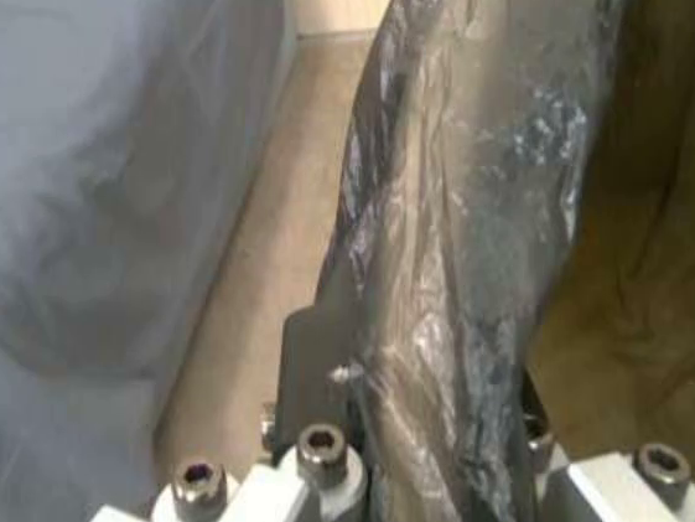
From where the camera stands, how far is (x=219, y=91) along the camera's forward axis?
656 mm

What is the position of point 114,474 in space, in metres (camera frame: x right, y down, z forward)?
(-0.169, 0.117, 0.432)

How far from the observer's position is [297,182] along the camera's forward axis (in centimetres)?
84.5

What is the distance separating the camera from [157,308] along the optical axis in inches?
21.25

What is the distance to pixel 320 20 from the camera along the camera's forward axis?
1.024 meters

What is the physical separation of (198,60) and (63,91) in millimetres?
159

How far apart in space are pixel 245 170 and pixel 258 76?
3.66 inches

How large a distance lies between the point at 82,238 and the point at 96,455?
0.396 ft

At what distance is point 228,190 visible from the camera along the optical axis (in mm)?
681

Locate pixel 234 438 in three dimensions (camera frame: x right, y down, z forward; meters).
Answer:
(-0.116, 0.138, 0.623)

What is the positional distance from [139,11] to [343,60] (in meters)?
0.485

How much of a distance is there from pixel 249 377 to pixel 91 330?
9.46 inches

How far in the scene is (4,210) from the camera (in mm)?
411

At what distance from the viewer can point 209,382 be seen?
671 mm

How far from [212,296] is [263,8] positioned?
0.904ft

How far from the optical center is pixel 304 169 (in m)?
0.857

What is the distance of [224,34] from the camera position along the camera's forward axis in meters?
0.667

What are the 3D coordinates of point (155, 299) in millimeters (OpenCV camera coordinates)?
(-169, 26, 533)
